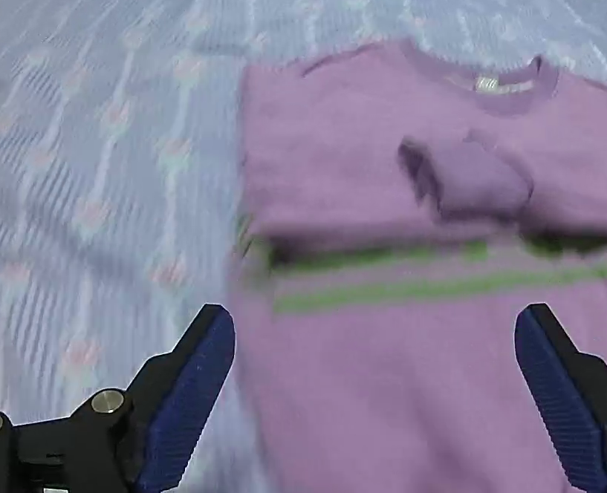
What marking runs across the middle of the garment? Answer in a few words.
Green horizontal stripes
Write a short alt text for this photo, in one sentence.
A gripper reaches over a purple top laid out on a patterned bed cover.
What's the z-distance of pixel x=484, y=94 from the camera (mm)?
It's 325 mm away.
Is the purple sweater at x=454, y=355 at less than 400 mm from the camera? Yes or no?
Yes.
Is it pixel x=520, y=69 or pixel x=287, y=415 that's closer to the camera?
Pixel x=287, y=415 is closer.
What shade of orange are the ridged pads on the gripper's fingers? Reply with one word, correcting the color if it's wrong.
Blue
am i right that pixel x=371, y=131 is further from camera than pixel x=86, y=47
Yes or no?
No.
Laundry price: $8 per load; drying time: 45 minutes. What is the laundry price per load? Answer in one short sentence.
The laundry price is $8 per load.
